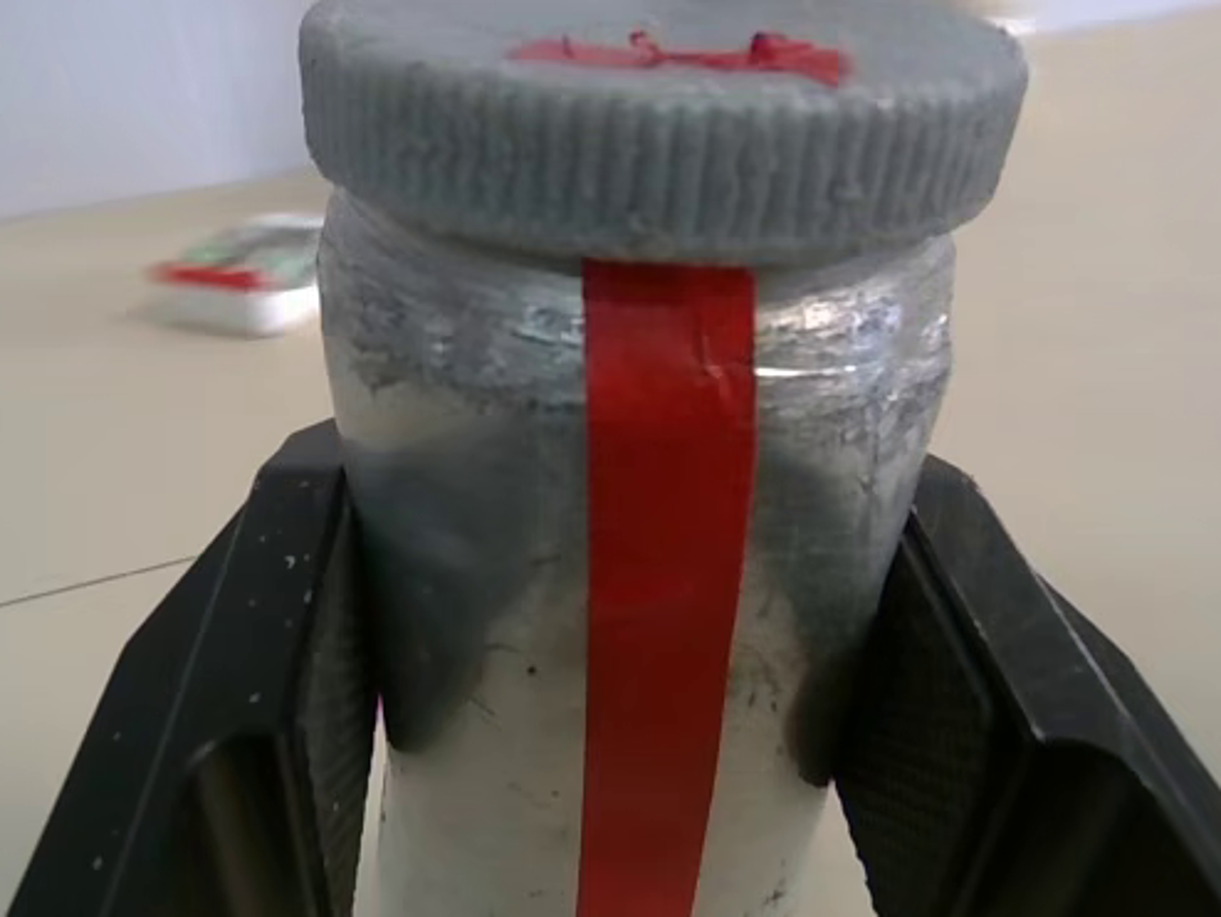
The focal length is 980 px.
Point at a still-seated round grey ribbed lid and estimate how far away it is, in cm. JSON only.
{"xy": [787, 179], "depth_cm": 5.4}
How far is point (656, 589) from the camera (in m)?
0.061
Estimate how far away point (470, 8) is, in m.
0.065
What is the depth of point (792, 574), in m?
0.063
